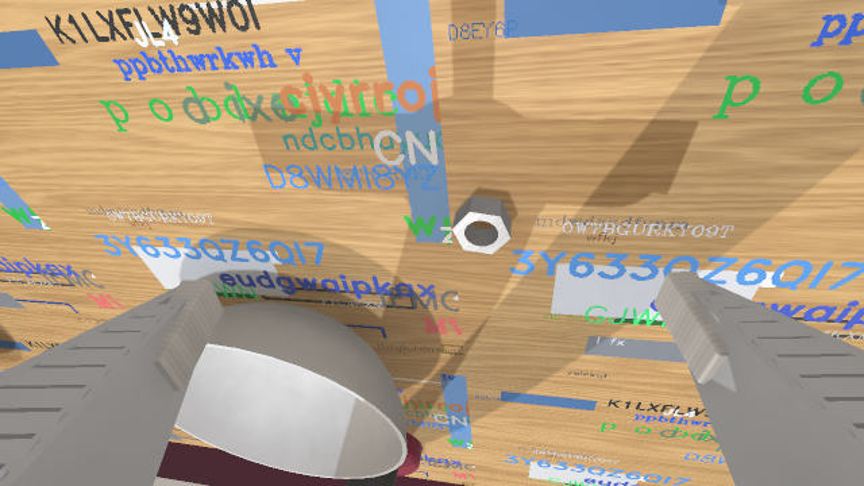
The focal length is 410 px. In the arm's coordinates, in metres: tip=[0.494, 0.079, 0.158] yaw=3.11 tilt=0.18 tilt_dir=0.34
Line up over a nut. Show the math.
Nut: at (479, 235)
Going straight down, the gripper lands at: (476, 104)
Gap right in the picture ~ 0.007 m
Gap up in the picture ~ -0.070 m
Picture right, in the arm's axes = (cos(yaw), sin(yaw)) = (cos(3.11), sin(3.11)) = (-1.000, 0.032)
Picture up, in the arm's axes = (-sin(yaw), cos(yaw)) = (-0.032, -1.000)
Move = gap right * picture right + gap up * picture up = 0.007 * (-1.000, 0.032) + (-0.070) * (-0.032, -1.000) = (-0.005, 0.070) m
New position = tip + move = (0.494, 0.079) + (-0.005, 0.070) = (0.489, 0.149) m
Length of the move = sqrt((-0.005)**2 + 0.070**2) = 0.070 m
Already lined up (within 0.02 m)? 0.070 >= 0.02, so no
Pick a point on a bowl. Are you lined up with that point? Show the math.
Bowl: at (293, 400)
Going straight down, the gripper lands at: (476, 104)
Gap right in the picture ~ -0.143 m
Gap up in the picture ~ -0.269 m
Picture right, in the arm's axes = (cos(yaw), sin(yaw)) = (cos(3.11), sin(3.11)) = (-1.000, 0.032)
Picture up, in the arm's axes = (-sin(yaw), cos(yaw)) = (-0.032, -1.000)
Move = gap right * picture right + gap up * picture up = -0.143 * (-1.000, 0.032) + (-0.269) * (-0.032, -1.000) = (0.152, 0.264) m
New position = tip + move = (0.494, 0.079) + (0.152, 0.264) = (0.646, 0.343) m
Length of the move = sqrt(0.152**2 + 0.264**2) = 0.305 m
Lined up (within 0.02 m)? 0.305 >= 0.02, so no
